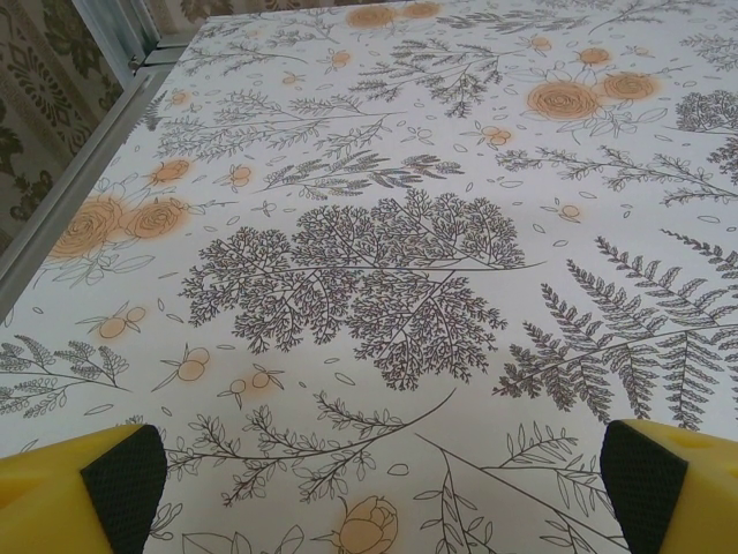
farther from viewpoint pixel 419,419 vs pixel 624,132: Pixel 624,132
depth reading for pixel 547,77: 28 cm
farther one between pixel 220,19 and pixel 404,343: Pixel 220,19
